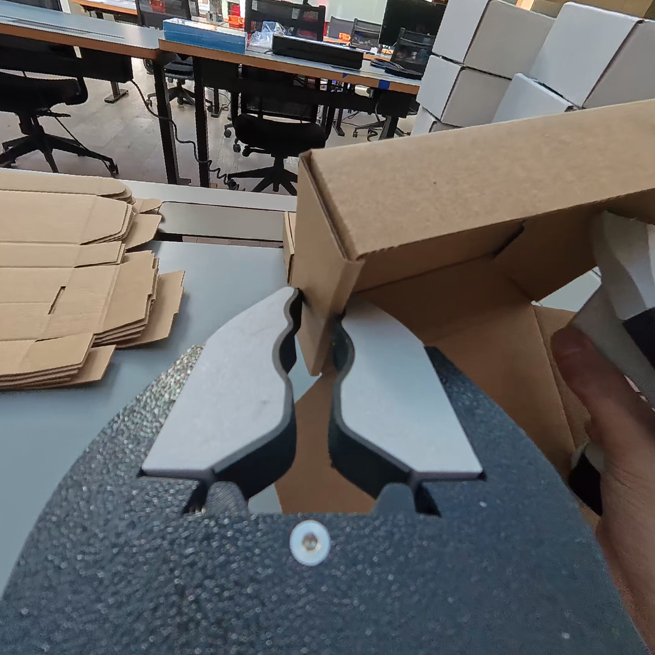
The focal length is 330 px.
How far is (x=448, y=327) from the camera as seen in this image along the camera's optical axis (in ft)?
0.639

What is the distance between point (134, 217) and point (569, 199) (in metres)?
0.465

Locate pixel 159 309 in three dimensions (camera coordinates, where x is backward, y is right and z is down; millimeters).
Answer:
(-297, -158, -17)

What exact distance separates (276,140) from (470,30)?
65.38 inches

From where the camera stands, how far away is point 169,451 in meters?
0.065

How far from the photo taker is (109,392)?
244 millimetres

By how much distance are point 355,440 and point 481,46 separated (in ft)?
1.455

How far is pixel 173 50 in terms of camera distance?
1197mm

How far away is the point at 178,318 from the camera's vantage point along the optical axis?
1.022 ft

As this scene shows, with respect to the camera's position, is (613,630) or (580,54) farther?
(580,54)

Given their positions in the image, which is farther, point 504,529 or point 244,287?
point 244,287

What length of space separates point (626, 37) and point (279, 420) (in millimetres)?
346

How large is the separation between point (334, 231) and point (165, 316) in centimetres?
25.3

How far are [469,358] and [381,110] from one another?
1.681 meters

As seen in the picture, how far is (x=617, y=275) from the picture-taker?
141mm

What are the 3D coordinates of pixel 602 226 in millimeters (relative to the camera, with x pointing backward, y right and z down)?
(-151, 121, -45)

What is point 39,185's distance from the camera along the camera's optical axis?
1.279 ft

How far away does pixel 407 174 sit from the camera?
9.3 cm

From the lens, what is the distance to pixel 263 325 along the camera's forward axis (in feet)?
0.331

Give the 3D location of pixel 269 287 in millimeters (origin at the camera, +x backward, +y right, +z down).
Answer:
(-372, -69, -47)
